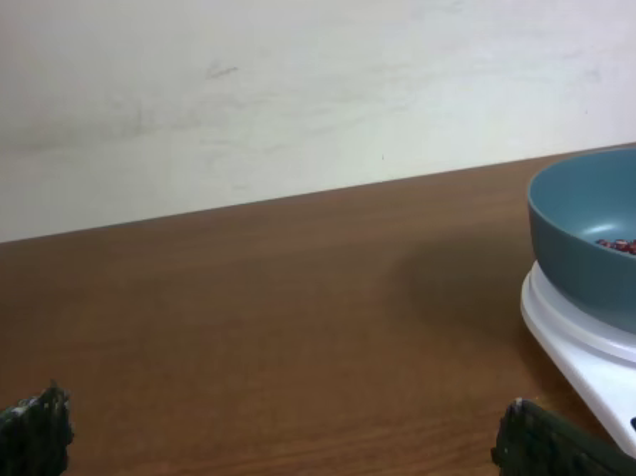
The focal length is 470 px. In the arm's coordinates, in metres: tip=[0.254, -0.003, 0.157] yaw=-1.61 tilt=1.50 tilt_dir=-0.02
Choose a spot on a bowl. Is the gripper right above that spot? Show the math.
Bowl: at (633, 271)
Going straight down, the gripper lands: below the image
Offset right in the image ≈ 0.164 m
Offset up in the image ≈ 0.134 m
Image right, in the arm's axes = (cos(yaw), sin(yaw)) = (cos(-1.61), sin(-1.61)) = (-0.039, -0.999)
Image up, in the arm's axes = (-sin(yaw), cos(yaw)) = (0.999, -0.039)
Move = offset right * image right + offset up * image up = 0.164 * (-0.039, -0.999) + 0.134 * (0.999, -0.039) = (0.127, -0.169) m
Target = tip + move = (0.254, -0.003) + (0.127, -0.169) = (0.381, -0.172) m
Length of the move = sqrt(0.127^2 + (-0.169)^2) = 0.211 m
Lined up (within 0.02 m)? 0.211 >= 0.02, so no
